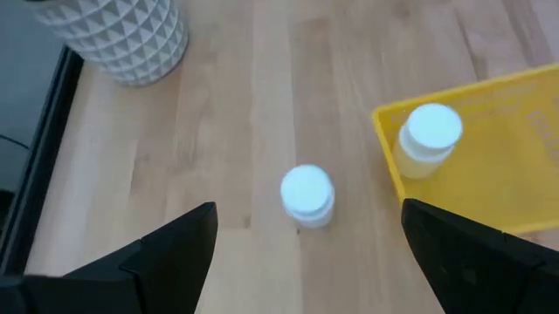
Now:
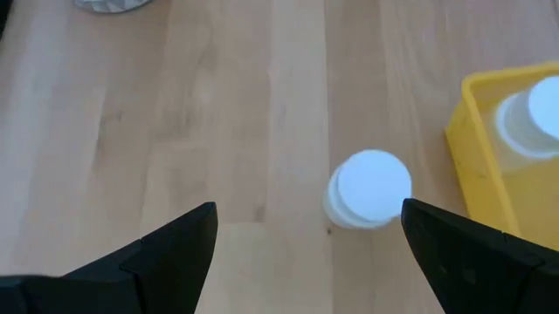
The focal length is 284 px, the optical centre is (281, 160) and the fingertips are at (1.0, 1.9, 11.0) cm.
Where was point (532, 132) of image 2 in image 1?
[414, 144]
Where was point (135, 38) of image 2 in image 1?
[157, 102]
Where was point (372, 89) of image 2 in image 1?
[328, 121]
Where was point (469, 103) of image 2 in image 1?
[377, 127]
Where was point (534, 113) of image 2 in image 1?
[411, 131]
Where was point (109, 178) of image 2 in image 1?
[140, 202]
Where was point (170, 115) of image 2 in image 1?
[182, 154]
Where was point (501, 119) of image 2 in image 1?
[402, 137]
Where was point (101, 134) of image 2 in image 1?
[134, 171]
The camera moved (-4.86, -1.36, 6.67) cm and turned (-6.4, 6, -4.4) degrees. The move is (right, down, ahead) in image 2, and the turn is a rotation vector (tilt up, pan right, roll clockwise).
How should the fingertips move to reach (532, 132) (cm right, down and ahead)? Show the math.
In image 1: (414, 144)
Lens distortion: small
Without the rotation = (414, 144) rotated by (6.4, -6, 4.4) degrees = (382, 122)
Parallax in x = 382 − 532 = -150 px
Pixels from centre = 382 − 281 = 101 px
Depth = (focal length × move right − pixels from centre × move ahead) / parallax = (284 × (-4.86) − 101 × 6.67) / (-150) = (-1380.24 − 673.67) / (-150) = -2053.91 / (-150) = 13.7 cm
Right of the camera ≈ 12.3 cm
Down from the camera ≈ -1.4 cm
Offset = (right, down, depth) − fingertips = (12.3, -1.4, 13.7) − (1.0, 1.9, 11.0) = (11.3, -3.3, 2.7) cm
Between the fingers? no
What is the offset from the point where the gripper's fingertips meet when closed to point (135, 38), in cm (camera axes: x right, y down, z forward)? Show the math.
In image 1: (157, 102)
Lens distortion: small
Without the rotation = (157, 102) rotated by (6.4, -6, 4.4) degrees = (122, 52)
Parallax in y = 52 − 38 = 14 px
Pixels from centre = 52 − 160 = -108 px
Depth = (focal length × move down − pixels from centre × move ahead) / parallax = (284 × (-1.36) − (-108) × 6.67) / 14 = (-386.24 − (-720.36)) / 14 = 334.12 / 14 = 23.9 cm
Right of the camera ≈ -12.5 cm
Down from the camera ≈ -10.4 cm
Offset = (right, down, depth) − fingertips = (-12.5, -10.4, 23.9) − (1.0, 1.9, 11.0) = (-13.5, -12.3, 12.9) cm
Between the fingers? no
